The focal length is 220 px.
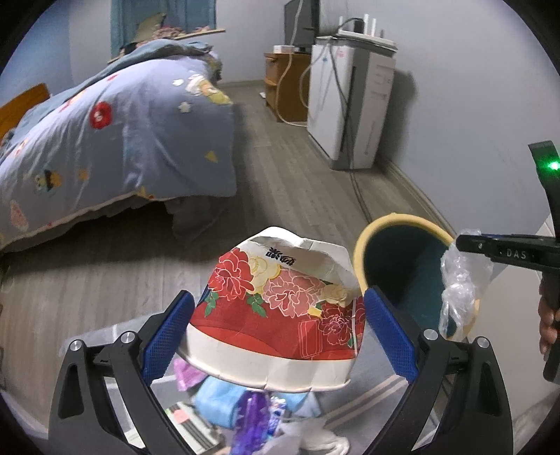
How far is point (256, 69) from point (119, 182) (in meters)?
2.760

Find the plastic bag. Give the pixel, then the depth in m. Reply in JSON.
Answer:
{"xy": [462, 280], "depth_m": 0.171}

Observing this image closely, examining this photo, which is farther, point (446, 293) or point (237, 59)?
point (237, 59)

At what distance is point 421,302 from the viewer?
419mm

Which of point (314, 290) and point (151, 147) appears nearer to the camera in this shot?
point (314, 290)

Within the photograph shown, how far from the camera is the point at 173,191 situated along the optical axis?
49.2 centimetres

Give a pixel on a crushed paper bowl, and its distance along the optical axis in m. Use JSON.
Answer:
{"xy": [280, 312], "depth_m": 0.098}

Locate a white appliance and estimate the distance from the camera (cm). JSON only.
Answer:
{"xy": [350, 98], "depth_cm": 69.8}

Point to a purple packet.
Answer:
[252,417]

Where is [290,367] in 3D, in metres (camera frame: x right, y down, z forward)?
(0.005, 0.064, 0.086)

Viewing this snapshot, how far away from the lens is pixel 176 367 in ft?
0.677

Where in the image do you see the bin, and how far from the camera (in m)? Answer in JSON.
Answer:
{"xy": [399, 259], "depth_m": 0.430}

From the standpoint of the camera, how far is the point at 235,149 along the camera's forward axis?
3.542ft

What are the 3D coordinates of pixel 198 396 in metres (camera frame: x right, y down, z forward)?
(-0.096, 0.196, 0.186)

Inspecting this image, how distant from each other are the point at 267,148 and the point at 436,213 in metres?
0.877

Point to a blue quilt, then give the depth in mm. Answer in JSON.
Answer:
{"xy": [116, 140], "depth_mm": 391}

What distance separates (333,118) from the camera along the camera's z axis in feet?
2.681

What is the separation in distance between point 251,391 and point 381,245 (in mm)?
340

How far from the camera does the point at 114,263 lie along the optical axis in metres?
0.584

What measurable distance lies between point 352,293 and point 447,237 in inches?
14.85

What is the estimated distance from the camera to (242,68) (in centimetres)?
224.7

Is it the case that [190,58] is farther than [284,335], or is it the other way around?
[190,58]

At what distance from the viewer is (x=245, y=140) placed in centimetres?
116.3
